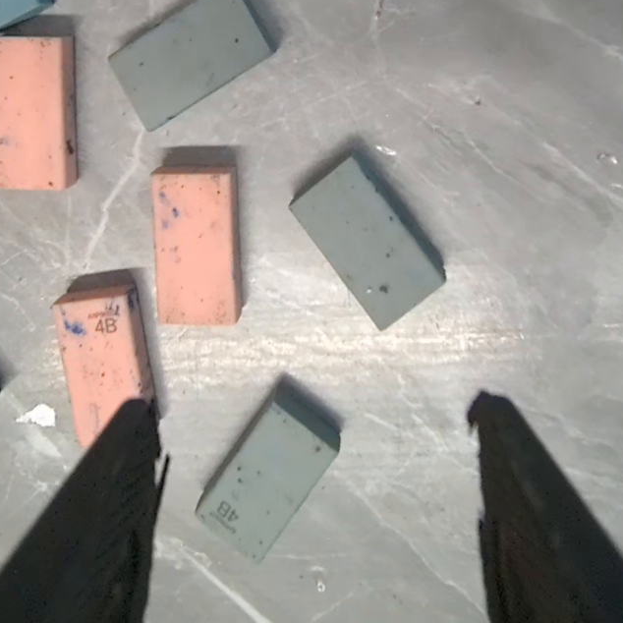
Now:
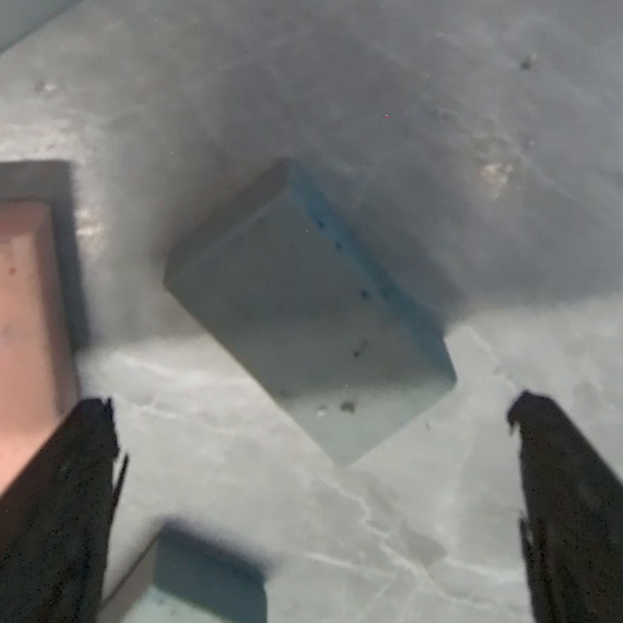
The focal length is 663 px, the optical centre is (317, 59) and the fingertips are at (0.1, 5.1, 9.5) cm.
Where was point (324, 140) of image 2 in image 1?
[372, 140]
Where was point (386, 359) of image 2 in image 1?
[404, 260]
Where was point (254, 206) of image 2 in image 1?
[334, 169]
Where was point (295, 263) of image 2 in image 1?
[355, 200]
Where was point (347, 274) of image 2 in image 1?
[382, 209]
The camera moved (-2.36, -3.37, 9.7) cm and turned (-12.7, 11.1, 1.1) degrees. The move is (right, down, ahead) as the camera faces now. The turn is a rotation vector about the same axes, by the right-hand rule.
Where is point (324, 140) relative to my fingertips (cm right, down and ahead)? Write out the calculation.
Match in image 1: (372, 140)
Lens distortion: small
Corrected for the turn = (372, 140) rotated by (12.7, -11.1, -1.1) degrees = (243, -8)
Parallax in y = -8 - 140 = -148 px
Pixels from centre = -8 - 59 = -67 px
Depth = (focal length · move down - pixels from centre · move ahead) / parallax = (663 · (-3.37) - (-67) · 9.7) / (-148) = (-2234.31 - (-649.9)) / (-148) = -1584.41 / (-148) = 10.7 cm
Right of the camera = (x - centre x) · depth / focal length = (324 - 317) · 10.7 / 663 = 0.1 cm
Down from the camera = (y - centre y) · depth / focal length = (140 - 59) · 10.7 / 663 = 1.3 cm
Offset = (right, down, depth) - fingertips = (0.1, 1.3, 10.7) - (0.1, 5.1, 9.5) = (0.0, -3.8, 1.2) cm
Is that point where the fingertips would close? no
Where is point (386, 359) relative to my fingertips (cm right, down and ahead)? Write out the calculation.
Match in image 1: (404, 260)
Lens distortion: small
Corrected for the turn = (404, 260) rotated by (12.7, -11.1, -1.1) degrees = (276, 106)
Parallax in y = 106 - 359 = -253 px
Pixels from centre = 106 - 59 = 47 px
Depth = (focal length · move down - pixels from centre · move ahead) / parallax = (663 · (-3.37) - 47 · 9.7) / (-253) = (-2234.31 - 455.9) / (-253) = -2690.21 / (-253) = 10.6 cm
Right of the camera ≈ 1.1 cm
Down from the camera ≈ 4.5 cm
Offset = (right, down, depth) - fingertips = (1.1, 4.5, 10.6) - (0.1, 5.1, 9.5) = (1.0, -0.6, 1.1) cm
Is that point where the fingertips would close? maybe
